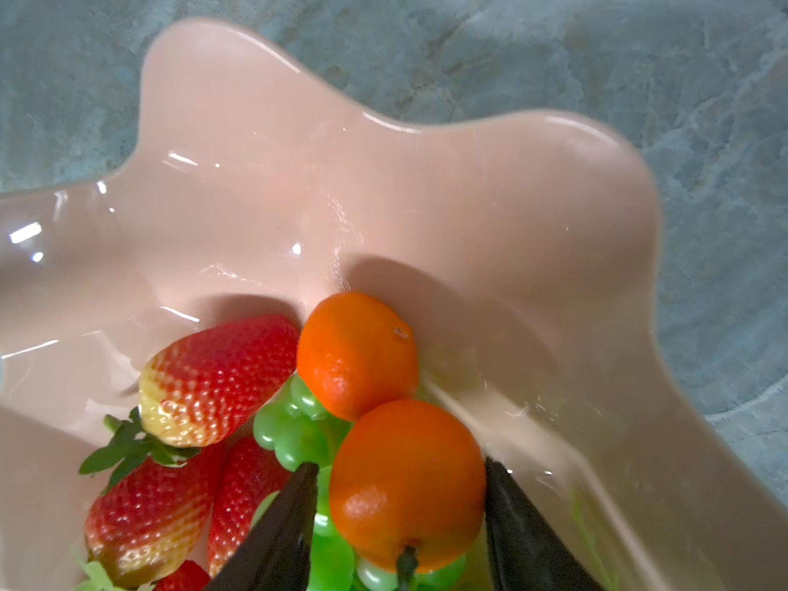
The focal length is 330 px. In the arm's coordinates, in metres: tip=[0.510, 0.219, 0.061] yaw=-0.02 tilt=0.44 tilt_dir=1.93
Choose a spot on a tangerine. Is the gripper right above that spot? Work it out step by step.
Tangerine: at (404, 511)
Where the gripper would land: (395, 482)
Offset right in the picture ≈ 0.005 m
Offset up in the picture ≈ 0.003 m
Picture right, in the arm's axes = (cos(yaw), sin(yaw)) = (cos(-0.02), sin(-0.02)) = (1.000, -0.020)
Picture up, in the arm's axes = (-sin(yaw), cos(yaw)) = (0.020, 1.000)
Move = offset right × picture right + offset up × picture up = 0.005 × (1.000, -0.020) + 0.003 × (0.020, 1.000) = (0.005, 0.003) m
Goal = tip + move = (0.510, 0.219) + (0.005, 0.003) = (0.515, 0.222) m
Distance to move = √(0.005² + 0.003²) = 0.006 m
Lined up (within 0.02 m)? 0.006 < 0.02, so yes
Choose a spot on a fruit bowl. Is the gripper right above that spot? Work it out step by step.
Fruit bowl: at (271, 153)
Where the gripper would land: (395, 482)
Offset right in the picture ≈ -0.037 m
Offset up in the picture ≈ 0.088 m
Picture right, in the arm's axes = (cos(yaw), sin(yaw)) = (cos(-0.02), sin(-0.02)) = (1.000, -0.020)
Picture up, in the arm's axes = (-sin(yaw), cos(yaw)) = (0.020, 1.000)
Move = offset right × picture right + offset up × picture up = -0.037 × (1.000, -0.020) + 0.088 × (0.020, 1.000) = (-0.035, 0.089) m
Goal = tip + move = (0.510, 0.219) + (-0.035, 0.089) = (0.475, 0.308) m
Distance to move = √((-0.035)² + 0.089²) = 0.096 m
Lined up (within 0.02 m)? 0.096 ≥ 0.02, so no
